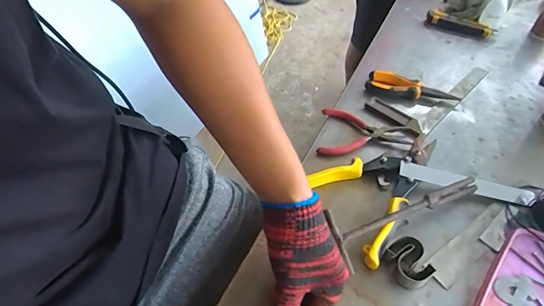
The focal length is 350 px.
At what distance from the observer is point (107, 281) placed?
0.363 m

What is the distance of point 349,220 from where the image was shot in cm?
46.4

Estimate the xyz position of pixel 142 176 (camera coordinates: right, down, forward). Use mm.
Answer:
(-158, 29, 422)

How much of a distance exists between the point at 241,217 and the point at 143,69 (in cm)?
25.6

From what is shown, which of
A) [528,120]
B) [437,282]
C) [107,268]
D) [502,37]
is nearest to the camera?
[107,268]

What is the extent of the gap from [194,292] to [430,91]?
515 millimetres

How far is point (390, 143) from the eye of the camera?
55.1 cm

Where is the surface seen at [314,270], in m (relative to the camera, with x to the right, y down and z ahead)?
(0.040, 0.110, 0.325)

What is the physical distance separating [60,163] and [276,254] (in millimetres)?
198

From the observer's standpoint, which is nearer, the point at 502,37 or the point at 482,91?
the point at 482,91

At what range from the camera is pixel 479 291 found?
40.3cm

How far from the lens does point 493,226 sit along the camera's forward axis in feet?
1.491

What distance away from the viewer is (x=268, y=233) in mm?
338

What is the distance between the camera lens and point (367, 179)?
514 mm

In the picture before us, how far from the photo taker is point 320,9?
2.327 m

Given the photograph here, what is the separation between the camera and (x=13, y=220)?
249 mm

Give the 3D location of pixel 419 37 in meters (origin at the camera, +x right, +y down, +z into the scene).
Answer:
(0.340, -0.265, 0.799)

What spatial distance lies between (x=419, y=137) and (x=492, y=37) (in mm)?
384

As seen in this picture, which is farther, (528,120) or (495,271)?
(528,120)

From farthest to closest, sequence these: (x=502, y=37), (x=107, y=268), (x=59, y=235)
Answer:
(x=502, y=37)
(x=107, y=268)
(x=59, y=235)

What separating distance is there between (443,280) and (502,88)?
0.422m

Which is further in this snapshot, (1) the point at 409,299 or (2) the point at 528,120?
(2) the point at 528,120

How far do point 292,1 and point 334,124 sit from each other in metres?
2.093
